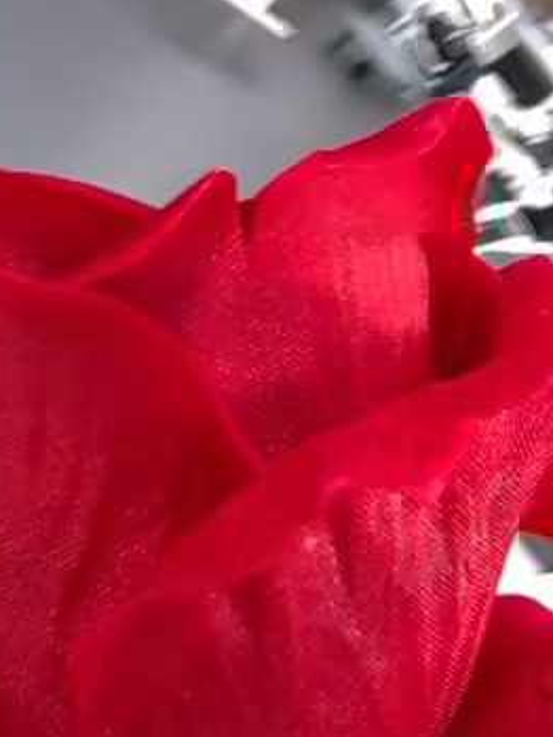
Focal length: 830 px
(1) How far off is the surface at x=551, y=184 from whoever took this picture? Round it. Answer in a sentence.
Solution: The surface at x=551, y=184 is at a depth of 2.2 meters.
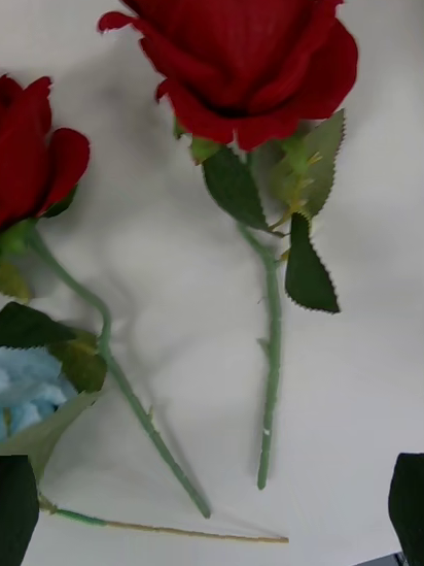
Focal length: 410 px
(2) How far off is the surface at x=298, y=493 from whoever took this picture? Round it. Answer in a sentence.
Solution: The surface at x=298, y=493 is at a depth of 0.3 meters.
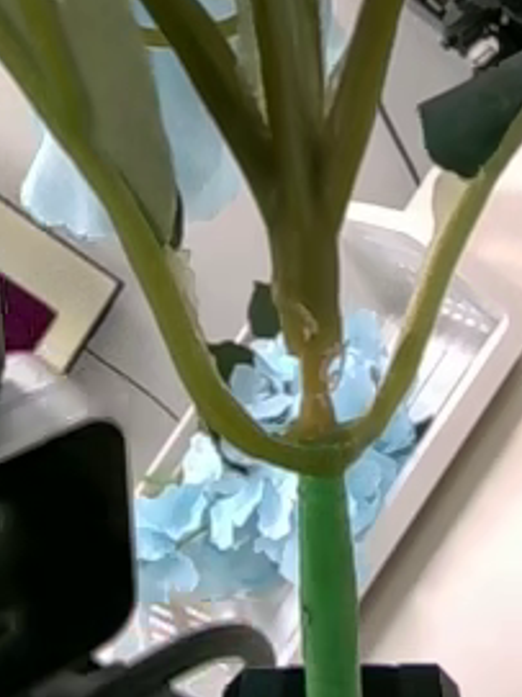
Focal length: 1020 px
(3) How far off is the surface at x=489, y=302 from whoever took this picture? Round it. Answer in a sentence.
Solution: The surface at x=489, y=302 is at a depth of 0.7 meters.
